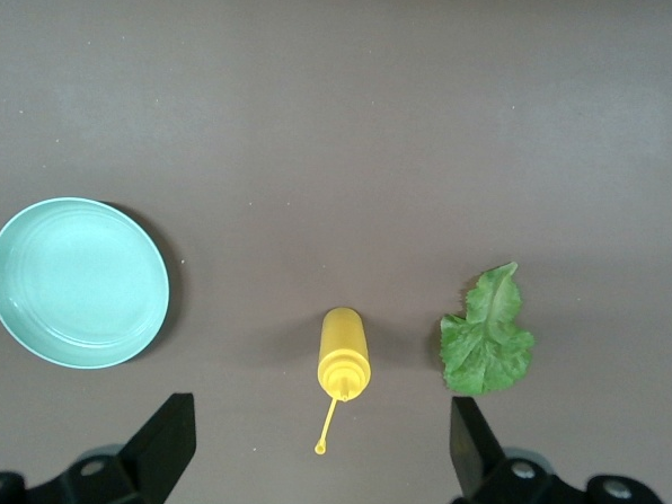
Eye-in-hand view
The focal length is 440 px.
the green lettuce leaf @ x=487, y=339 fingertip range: 16.1 inches.
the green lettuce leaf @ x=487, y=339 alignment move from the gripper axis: Right by 6.9 inches / down by 3.7 inches.
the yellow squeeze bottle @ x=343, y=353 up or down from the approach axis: Down.
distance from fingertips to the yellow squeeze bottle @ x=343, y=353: 9.2 inches.
